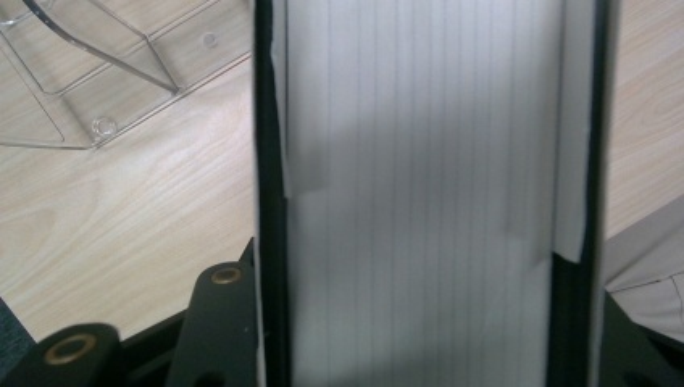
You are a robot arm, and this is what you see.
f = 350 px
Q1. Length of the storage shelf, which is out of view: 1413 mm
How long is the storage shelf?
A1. The storage shelf is 1413 mm long.

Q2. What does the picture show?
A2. A close-up of a pale object with fine lengthwise lines and dark sides, with black gripper parts near the bottom and a clear item at the upper left on a light wood-grain surface.

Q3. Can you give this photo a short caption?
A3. A pale, lined object with dark edges is seen up close above a light wood-grain surface.

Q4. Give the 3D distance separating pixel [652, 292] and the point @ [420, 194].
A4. approx. 45.1 centimetres

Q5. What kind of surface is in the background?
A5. It is a light-colored surface with a wood-grain pattern.

